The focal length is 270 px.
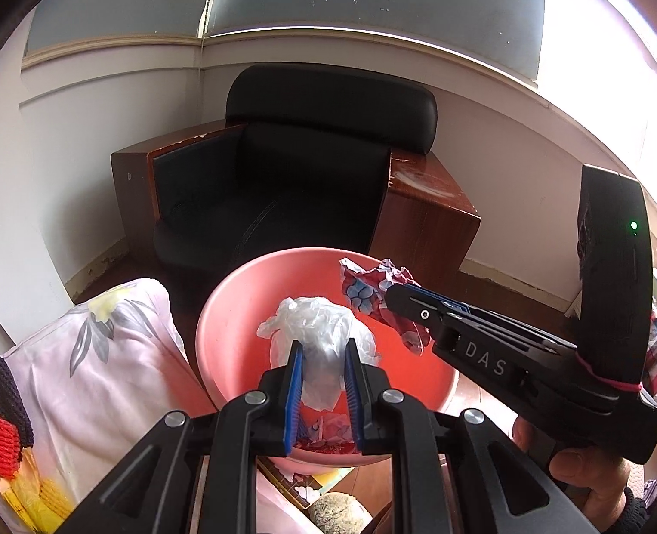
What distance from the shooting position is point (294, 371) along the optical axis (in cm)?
9.4

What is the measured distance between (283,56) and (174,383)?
1223 millimetres

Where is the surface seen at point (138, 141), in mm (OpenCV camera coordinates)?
(-836, -572, 859)

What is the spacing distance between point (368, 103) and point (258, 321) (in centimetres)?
84.2

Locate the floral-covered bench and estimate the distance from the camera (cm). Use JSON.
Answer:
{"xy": [112, 368], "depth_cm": 16.5}

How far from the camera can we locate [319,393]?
0.122 meters

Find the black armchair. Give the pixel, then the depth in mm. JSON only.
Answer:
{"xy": [309, 162], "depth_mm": 848}

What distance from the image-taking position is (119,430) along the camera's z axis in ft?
0.409

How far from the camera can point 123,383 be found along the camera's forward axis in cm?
15.7

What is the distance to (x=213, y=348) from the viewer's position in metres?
0.196

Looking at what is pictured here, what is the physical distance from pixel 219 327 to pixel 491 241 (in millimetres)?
1304

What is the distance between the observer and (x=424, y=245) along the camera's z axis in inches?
17.98

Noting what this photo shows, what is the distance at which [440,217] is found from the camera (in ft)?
1.377

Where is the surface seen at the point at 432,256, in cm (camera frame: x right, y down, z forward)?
(19.1, -2.1, 46.3)

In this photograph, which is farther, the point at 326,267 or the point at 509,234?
the point at 509,234

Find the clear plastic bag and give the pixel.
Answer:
(322, 329)

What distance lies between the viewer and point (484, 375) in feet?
0.253

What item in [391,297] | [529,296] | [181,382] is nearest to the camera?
[391,297]

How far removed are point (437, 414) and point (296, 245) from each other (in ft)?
1.730

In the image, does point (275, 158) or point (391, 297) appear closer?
point (391, 297)
